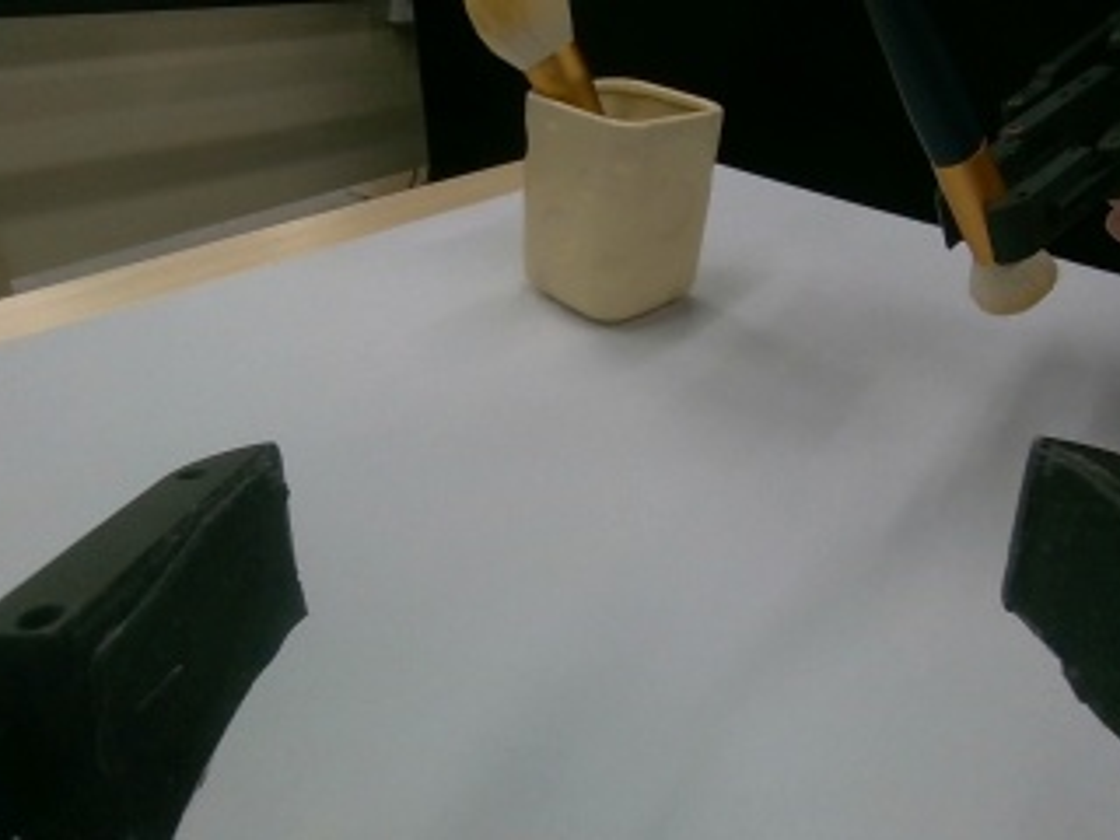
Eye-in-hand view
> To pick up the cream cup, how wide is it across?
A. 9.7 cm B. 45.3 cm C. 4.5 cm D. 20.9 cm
A.
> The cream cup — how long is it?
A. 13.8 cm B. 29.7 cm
A.
